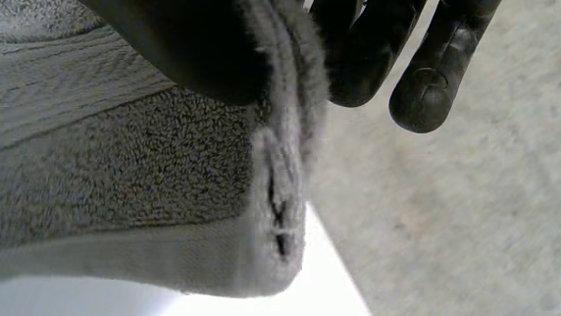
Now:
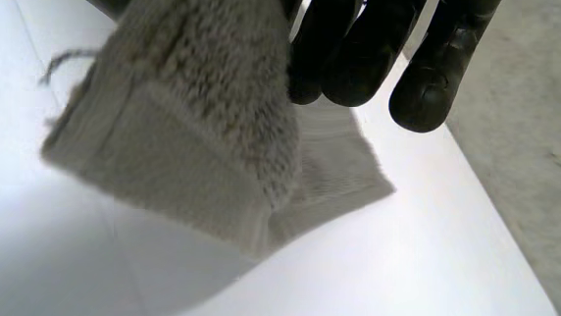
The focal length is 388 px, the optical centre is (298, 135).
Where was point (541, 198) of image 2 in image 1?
[392, 268]
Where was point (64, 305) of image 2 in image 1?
out of view
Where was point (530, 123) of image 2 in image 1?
[380, 192]
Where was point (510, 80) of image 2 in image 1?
[361, 149]
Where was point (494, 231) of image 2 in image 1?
[347, 305]
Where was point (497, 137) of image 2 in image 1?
[351, 206]
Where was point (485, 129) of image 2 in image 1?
[340, 196]
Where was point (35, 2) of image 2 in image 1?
out of view
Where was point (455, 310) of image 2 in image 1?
out of view
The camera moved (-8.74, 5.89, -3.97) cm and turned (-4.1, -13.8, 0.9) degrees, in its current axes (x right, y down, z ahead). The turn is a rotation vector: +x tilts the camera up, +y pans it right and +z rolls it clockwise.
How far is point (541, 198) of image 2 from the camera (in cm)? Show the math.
In image 1: (392, 268)
Lens distortion: small
With the camera's turn undone = (392, 268) rotated by (4.1, 13.8, -0.9) degrees = (498, 246)
Shift in y = 246 − 198 = 48 px
Pixels from centre = 246 − 135 = 111 px
Depth = (focal length × move down − pixels from centre × move ahead) ÷ shift = (388 × 5.89 − 111 × (-3.97)) ÷ 48 = (2285.32 − (-440.67)) ÷ 48 = 2725.99 ÷ 48 = 56.8 cm
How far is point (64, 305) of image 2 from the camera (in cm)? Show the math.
In image 1: out of view, so can't triangulate
Depth ≈ 18.9 cm
